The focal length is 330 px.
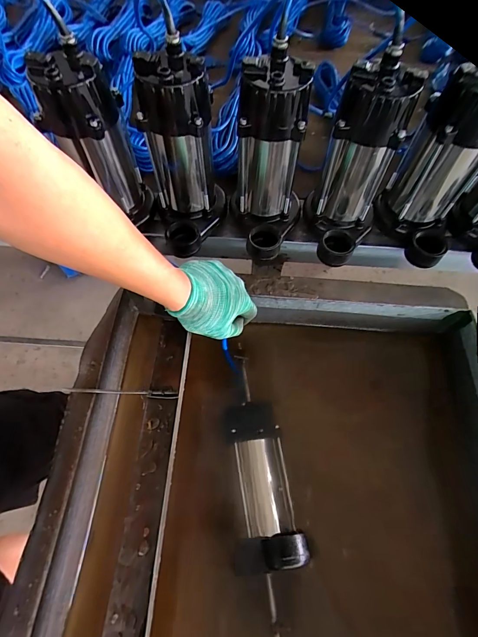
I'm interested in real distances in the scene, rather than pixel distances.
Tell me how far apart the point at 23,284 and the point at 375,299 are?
5.083ft

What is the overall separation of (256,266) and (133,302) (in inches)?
9.50

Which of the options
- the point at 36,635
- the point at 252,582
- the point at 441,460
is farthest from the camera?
the point at 441,460

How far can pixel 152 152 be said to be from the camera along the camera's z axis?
1.576 feet

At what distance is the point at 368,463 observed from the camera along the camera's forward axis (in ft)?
1.827

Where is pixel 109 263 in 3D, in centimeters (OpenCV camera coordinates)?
(-12.1, -5.1, 30.5)

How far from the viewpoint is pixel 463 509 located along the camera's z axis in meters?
0.476

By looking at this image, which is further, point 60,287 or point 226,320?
point 60,287

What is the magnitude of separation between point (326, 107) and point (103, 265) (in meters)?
0.528

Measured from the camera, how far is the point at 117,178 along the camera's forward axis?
520 millimetres

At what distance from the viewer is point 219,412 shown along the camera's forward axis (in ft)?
1.907

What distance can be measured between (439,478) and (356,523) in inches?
5.88

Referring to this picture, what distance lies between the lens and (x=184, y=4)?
965 mm

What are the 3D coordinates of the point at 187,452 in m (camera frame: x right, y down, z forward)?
(-0.090, 0.233, 0.568)

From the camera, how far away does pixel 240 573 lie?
44.2 cm

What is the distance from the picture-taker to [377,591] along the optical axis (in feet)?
1.553

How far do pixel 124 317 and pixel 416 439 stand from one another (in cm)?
51.4

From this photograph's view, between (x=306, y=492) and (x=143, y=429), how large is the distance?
1.078 feet

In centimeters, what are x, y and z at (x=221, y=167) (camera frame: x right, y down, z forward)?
(-3.3, -29.0, 62.3)

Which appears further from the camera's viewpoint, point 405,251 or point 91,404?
point 405,251

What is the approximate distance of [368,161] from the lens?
17.97 inches

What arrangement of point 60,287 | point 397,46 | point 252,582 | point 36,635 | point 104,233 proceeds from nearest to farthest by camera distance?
1. point 104,233
2. point 36,635
3. point 397,46
4. point 252,582
5. point 60,287

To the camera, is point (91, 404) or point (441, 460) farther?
point (441, 460)
